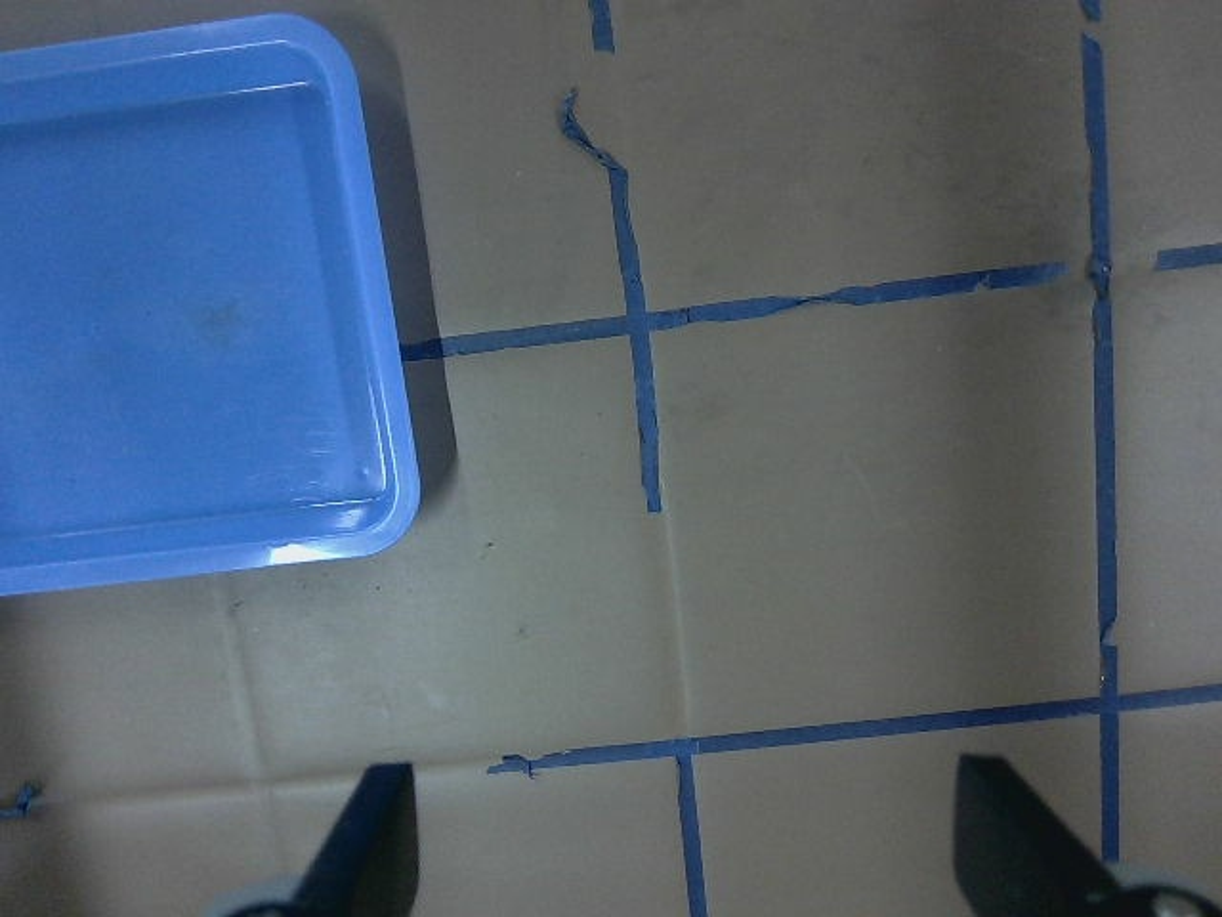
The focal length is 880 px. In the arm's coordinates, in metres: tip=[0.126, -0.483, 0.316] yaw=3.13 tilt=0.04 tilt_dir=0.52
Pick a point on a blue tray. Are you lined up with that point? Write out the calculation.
Blue tray: at (205, 402)
Where the gripper would land: (661, 498)
Offset right in the image ~ -0.244 m
Offset up in the image ~ 0.054 m
Image right, in the arm's axes = (cos(yaw), sin(yaw)) = (cos(3.13), sin(3.13)) = (-1.000, 0.012)
Image up, in the arm's axes = (-sin(yaw), cos(yaw)) = (-0.012, -1.000)
Move = offset right * image right + offset up * image up = -0.244 * (-1.000, 0.012) + 0.054 * (-0.012, -1.000) = (0.243, -0.057) m
Target = tip + move = (0.126, -0.483) + (0.243, -0.057) = (0.369, -0.540) m
Distance to move = sqrt(0.243**2 + (-0.057)**2) = 0.250 m
Lined up (within 0.02 m)? 0.250 >= 0.02, so no
